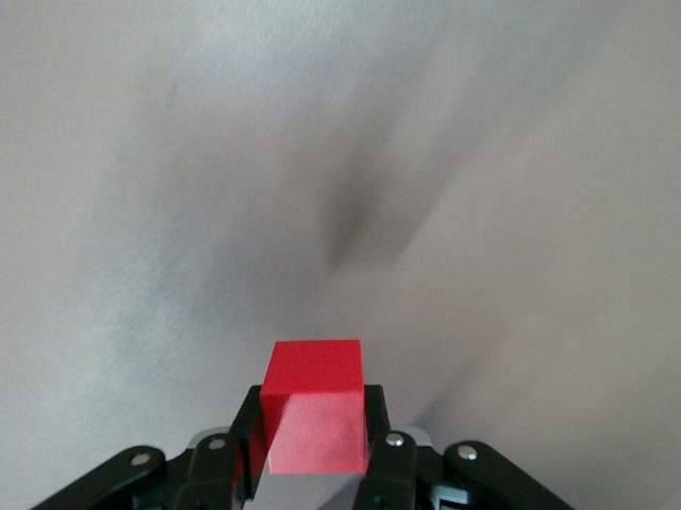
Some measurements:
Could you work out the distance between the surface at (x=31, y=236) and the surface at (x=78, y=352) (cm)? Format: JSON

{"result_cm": 7.0}

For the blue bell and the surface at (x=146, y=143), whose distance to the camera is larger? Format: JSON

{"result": null}

